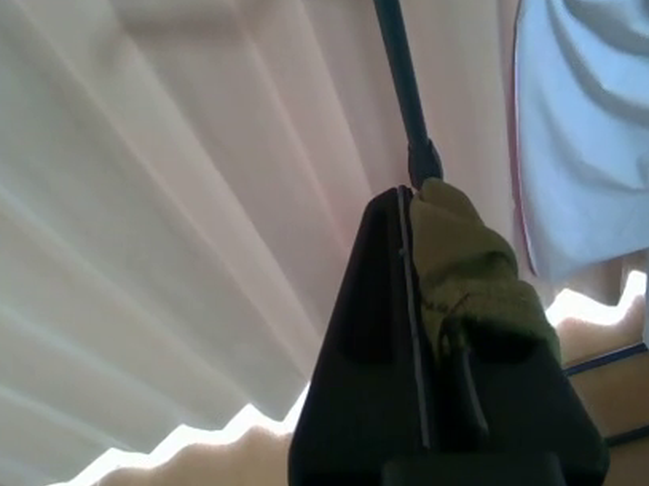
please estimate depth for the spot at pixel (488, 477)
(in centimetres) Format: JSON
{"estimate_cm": 6.3}
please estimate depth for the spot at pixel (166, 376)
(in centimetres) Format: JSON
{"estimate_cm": 108.2}
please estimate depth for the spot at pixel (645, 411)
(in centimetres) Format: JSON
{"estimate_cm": 102.5}
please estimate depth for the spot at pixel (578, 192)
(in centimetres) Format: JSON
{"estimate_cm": 68.4}
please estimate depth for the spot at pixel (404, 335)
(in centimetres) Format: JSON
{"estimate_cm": 9.1}
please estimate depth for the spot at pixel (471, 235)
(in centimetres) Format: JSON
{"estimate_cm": 10.4}
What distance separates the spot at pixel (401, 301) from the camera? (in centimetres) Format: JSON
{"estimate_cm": 9.8}
